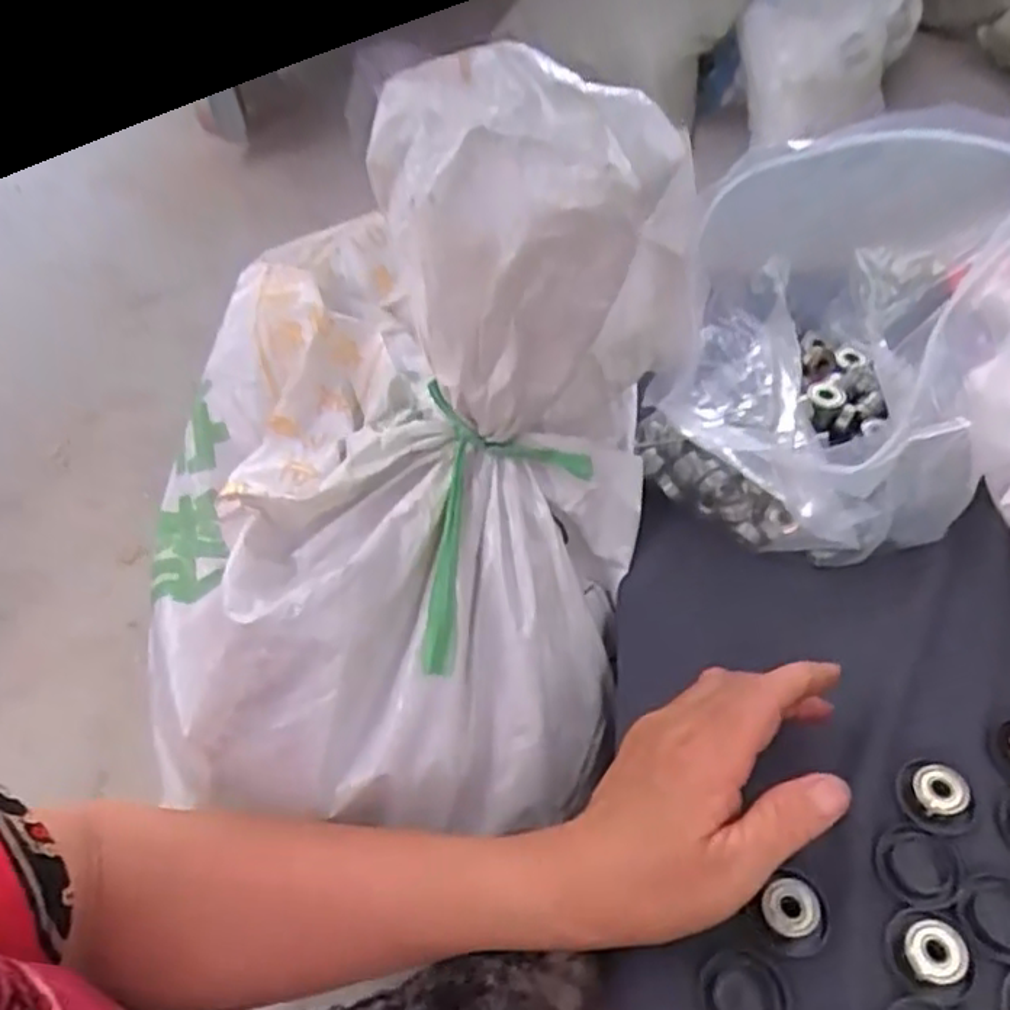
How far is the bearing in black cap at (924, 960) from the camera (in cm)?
32.4
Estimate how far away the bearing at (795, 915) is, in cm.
33.6
